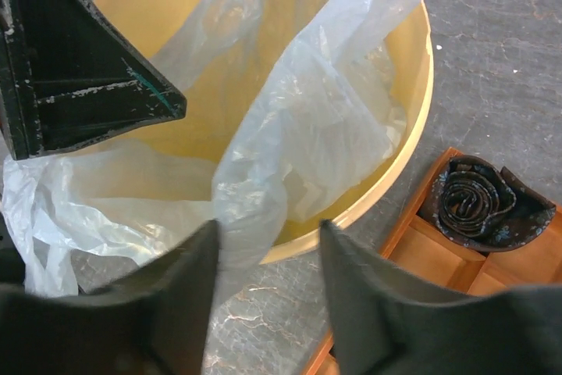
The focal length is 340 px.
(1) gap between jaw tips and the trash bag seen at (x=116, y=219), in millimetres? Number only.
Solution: 76
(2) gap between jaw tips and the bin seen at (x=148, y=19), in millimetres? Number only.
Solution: 195
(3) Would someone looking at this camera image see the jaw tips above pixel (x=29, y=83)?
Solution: no
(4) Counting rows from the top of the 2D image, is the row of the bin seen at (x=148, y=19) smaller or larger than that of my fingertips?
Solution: smaller
